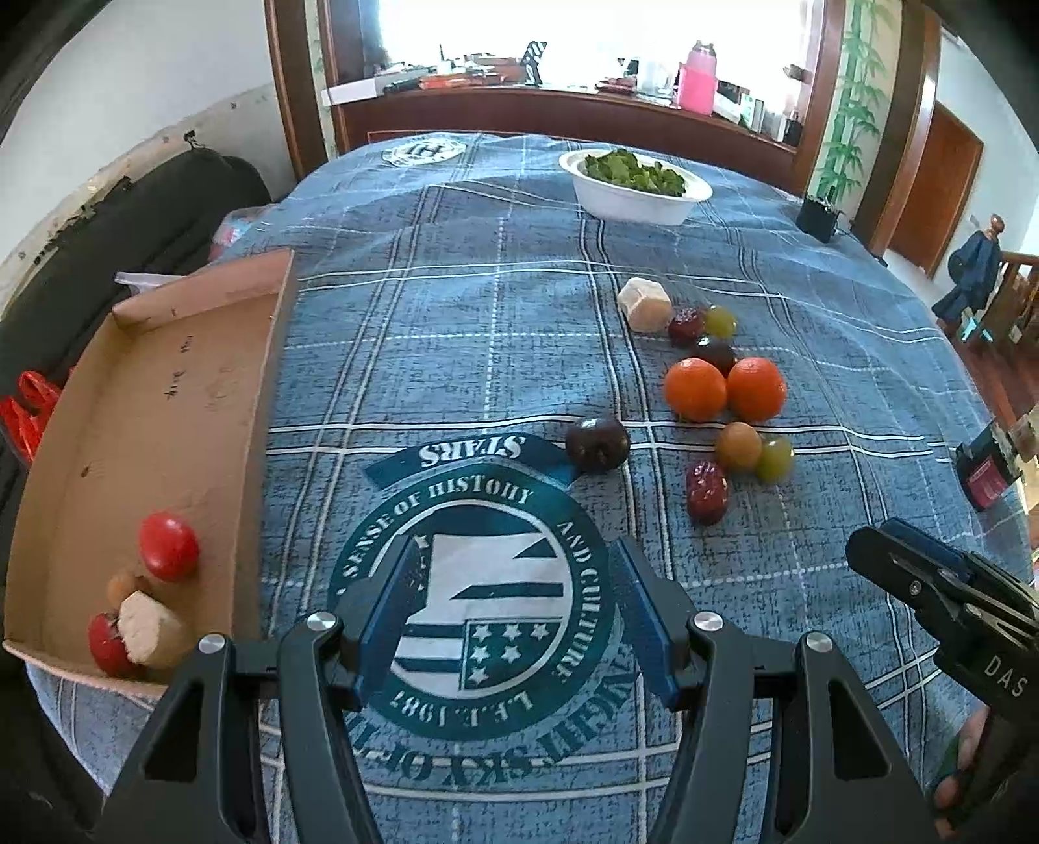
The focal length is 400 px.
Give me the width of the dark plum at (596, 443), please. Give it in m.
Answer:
About 0.028 metres.
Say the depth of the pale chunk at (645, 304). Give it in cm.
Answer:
Depth: 22.4 centimetres.
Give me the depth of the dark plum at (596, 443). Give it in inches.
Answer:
Maybe 6.7 inches.
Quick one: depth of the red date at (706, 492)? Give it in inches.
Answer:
I'd estimate 6.2 inches.
